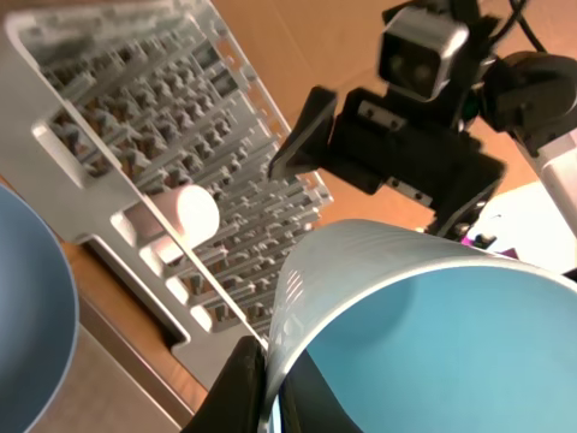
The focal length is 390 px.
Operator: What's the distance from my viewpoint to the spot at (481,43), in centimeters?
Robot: About 24.4 centimeters.
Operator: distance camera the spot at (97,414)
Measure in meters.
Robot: About 0.319 meters.
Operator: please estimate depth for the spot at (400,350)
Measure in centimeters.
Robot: About 14.4 centimeters.
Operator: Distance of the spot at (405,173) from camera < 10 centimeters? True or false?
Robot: False.
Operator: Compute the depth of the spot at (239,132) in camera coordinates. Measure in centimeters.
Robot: About 71.0 centimeters.
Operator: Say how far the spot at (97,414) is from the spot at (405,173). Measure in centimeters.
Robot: About 31.7 centimeters.
